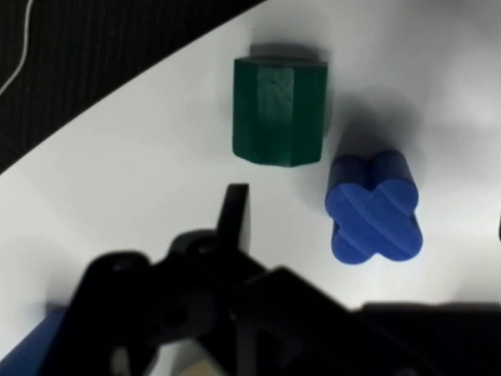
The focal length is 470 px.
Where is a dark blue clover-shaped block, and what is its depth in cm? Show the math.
Location: (372, 196)
Edges: (327, 212), (417, 203)
Apparent size = √((417 - 327)² + (212 - 203)²) = 90 px
Actual size ≈ 3.6 cm
Distance from the camera = focal length × actual size / apparent size = 470 × 3.6 / 90 = 18.8 cm
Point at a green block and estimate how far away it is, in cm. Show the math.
Location: (278, 90)
Edges: (233, 108), (324, 115)
Apparent size = √((324 - 233)² + (115 - 108)²) = 91 px
Actual size ≈ 3.5 cm
Distance from the camera = focal length × actual size / apparent size = 470 × 3.5 / 91 = 18.1 cm
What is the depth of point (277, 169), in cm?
22.4
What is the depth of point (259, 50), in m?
0.205
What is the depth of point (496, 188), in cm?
21.4
